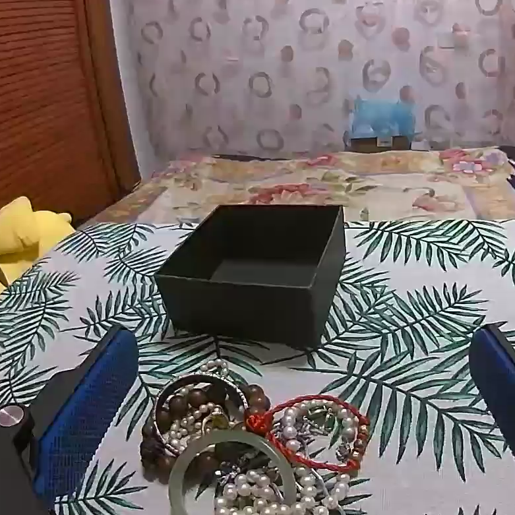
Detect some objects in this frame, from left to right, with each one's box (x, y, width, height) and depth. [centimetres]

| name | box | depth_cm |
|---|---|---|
| black open box | [155, 205, 191, 143] | 38.4 |
| white pearl bracelet | [161, 402, 65, 50] | 22.3 |
| red cord bracelet | [245, 394, 125, 79] | 20.1 |
| cardboard box | [346, 135, 66, 18] | 196.0 |

